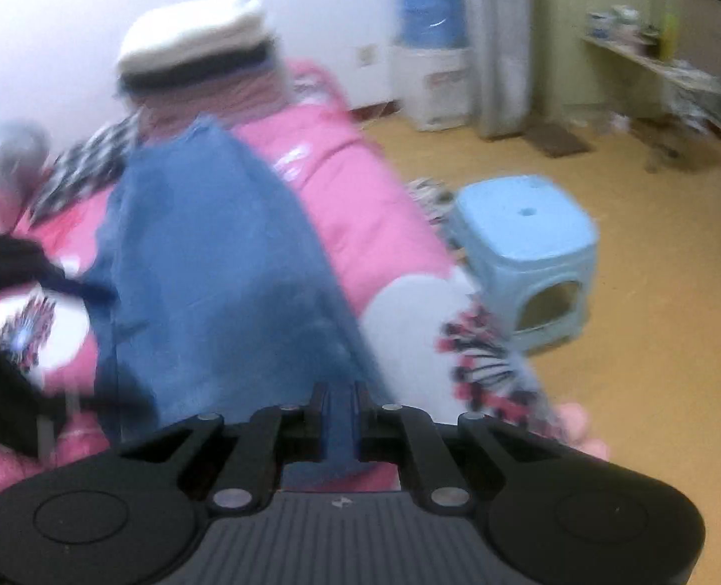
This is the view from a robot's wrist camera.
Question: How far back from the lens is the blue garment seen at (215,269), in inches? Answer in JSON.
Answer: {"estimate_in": 10.3}

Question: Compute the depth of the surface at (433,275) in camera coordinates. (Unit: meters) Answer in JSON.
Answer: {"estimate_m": 0.266}

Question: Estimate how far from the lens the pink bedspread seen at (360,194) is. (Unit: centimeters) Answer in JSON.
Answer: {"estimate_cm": 32.6}

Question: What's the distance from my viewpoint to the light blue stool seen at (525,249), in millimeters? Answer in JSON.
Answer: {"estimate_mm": 570}

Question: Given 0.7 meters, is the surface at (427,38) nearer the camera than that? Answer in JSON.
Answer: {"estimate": false}

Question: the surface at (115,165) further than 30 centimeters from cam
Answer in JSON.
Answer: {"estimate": true}

